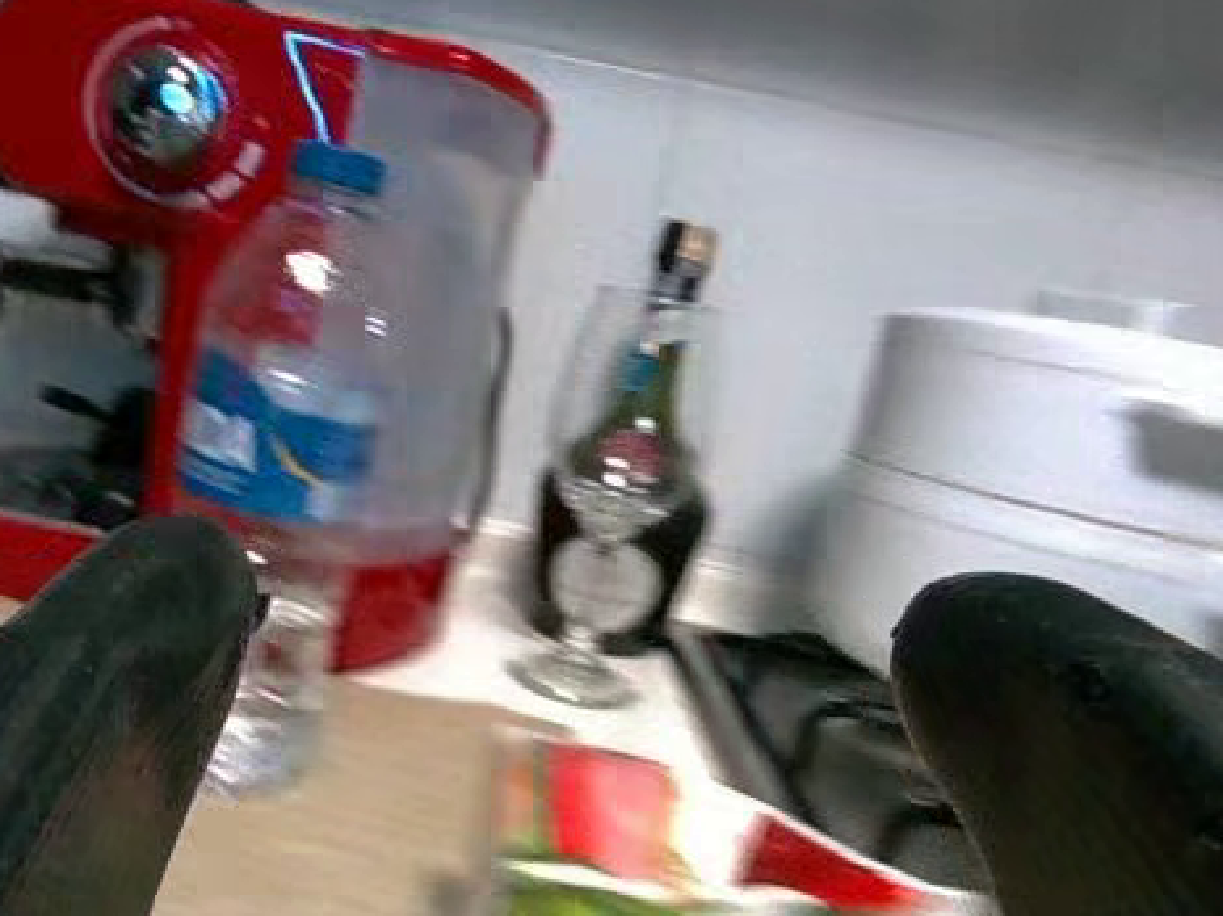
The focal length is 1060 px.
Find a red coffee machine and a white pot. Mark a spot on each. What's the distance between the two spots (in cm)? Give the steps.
Red coffee machine: at (143, 108), depth ≈ 41.1 cm
White pot: at (1100, 423), depth ≈ 39.8 cm
Offset across the image ≈ 38.7 cm
Depth offset = 41.1 - 39.8 = 1.3 cm
Straight-line distance = √(offset across the image² + depth offset²) = √(38.7² + 1.3²) = 38.7 cm
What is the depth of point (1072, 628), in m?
0.079
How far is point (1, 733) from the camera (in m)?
0.062
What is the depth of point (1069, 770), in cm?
7.5
